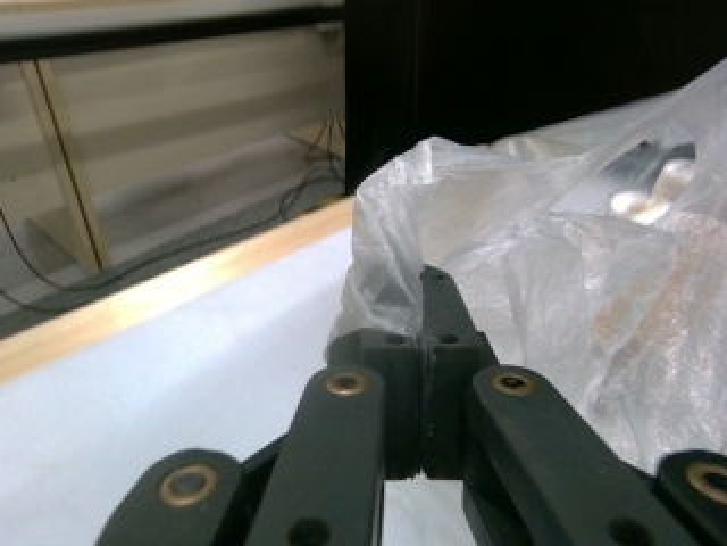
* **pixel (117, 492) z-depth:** 0.3 m
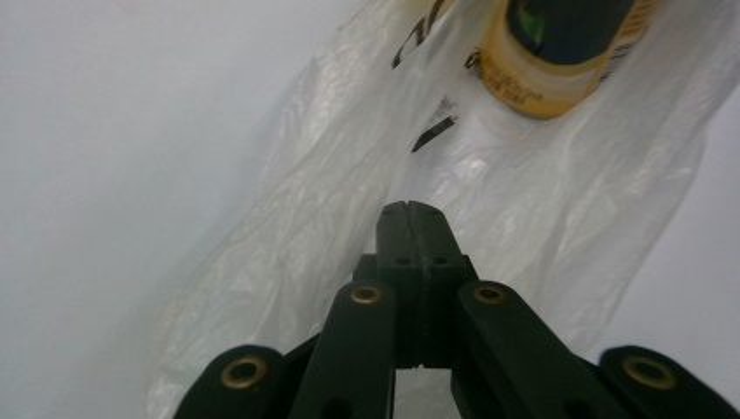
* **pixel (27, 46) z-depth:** 0.2 m
